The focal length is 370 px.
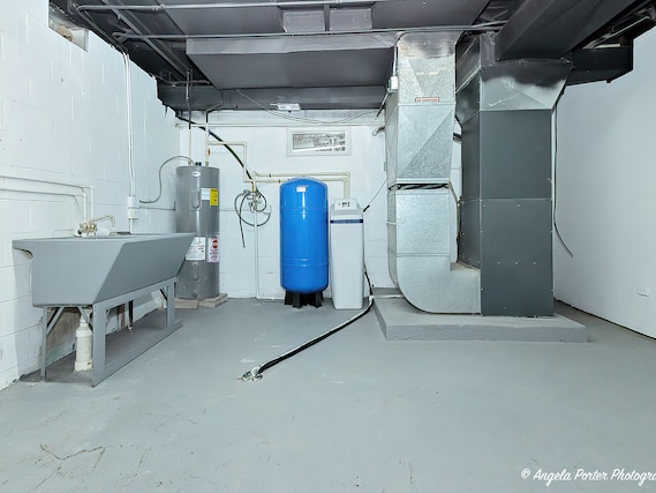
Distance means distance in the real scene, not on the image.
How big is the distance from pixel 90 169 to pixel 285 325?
204 centimetres

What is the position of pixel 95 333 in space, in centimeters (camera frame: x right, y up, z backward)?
(-137, -51, -213)

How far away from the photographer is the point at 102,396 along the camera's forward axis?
198 centimetres

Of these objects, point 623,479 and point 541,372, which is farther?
point 541,372

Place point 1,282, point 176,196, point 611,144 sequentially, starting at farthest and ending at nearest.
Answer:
point 176,196, point 611,144, point 1,282

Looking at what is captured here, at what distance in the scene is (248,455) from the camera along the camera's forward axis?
58.0 inches

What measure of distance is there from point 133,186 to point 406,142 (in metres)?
2.52

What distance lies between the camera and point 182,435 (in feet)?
5.28

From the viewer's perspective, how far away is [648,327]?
3033mm

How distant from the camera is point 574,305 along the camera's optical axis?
399 centimetres

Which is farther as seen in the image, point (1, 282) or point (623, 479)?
point (1, 282)

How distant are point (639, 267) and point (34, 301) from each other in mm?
4404

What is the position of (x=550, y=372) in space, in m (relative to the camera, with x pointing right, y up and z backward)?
(1.38, -0.78, -2.30)

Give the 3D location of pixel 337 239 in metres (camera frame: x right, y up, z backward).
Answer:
(0.09, 0.07, -3.88)

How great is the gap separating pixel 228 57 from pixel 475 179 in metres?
2.44

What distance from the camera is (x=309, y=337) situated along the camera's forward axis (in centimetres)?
300

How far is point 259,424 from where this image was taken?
67.0 inches

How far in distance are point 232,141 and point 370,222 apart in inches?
78.4

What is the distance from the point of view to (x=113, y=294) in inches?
89.7

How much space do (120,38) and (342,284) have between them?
10.1 feet

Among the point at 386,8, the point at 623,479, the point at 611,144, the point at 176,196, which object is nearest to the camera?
the point at 623,479

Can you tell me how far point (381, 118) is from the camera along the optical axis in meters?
4.46

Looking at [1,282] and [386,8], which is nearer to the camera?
[1,282]
